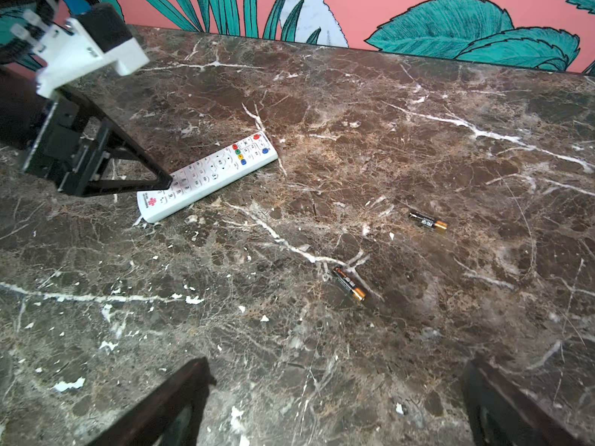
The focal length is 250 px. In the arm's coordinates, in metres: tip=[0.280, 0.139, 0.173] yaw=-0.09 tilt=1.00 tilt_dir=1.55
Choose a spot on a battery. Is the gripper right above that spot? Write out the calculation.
Battery: pixel (346, 282)
Spot straight below the gripper: (350, 381)
Gap right in the picture ≈ -0.001 m
Gap up in the picture ≈ 0.085 m
Picture right, in the arm's axes = (cos(yaw), sin(yaw)) = (cos(-0.09), sin(-0.09)) = (0.996, -0.090)
Picture up, in the arm's axes = (-sin(yaw), cos(yaw)) = (0.090, 0.996)
Move = gap right * picture right + gap up * picture up = -0.001 * (0.996, -0.090) + 0.085 * (0.090, 0.996) = (0.007, 0.085) m
Target = tip + move = (0.280, 0.139) + (0.007, 0.085) = (0.287, 0.224) m
Length of the move = sqrt(0.007^2 + 0.085^2) = 0.085 m
Lined up (within 0.02 m)? 0.085 >= 0.02, so no
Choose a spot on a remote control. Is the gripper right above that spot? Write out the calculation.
Remote control: pixel (237, 159)
Spot straight below the gripper: (350, 381)
Gap right in the picture ≈ -0.142 m
Gap up in the picture ≈ 0.246 m
Picture right, in the arm's axes = (cos(yaw), sin(yaw)) = (cos(-0.09), sin(-0.09)) = (0.996, -0.090)
Picture up, in the arm's axes = (-sin(yaw), cos(yaw)) = (0.090, 0.996)
Move = gap right * picture right + gap up * picture up = -0.142 * (0.996, -0.090) + 0.246 * (0.090, 0.996) = (-0.119, 0.258) m
Target = tip + move = (0.280, 0.139) + (-0.119, 0.258) = (0.161, 0.397) m
Length of the move = sqrt((-0.119)^2 + 0.258^2) = 0.284 m
Lined up (within 0.02 m)? 0.284 >= 0.02, so no
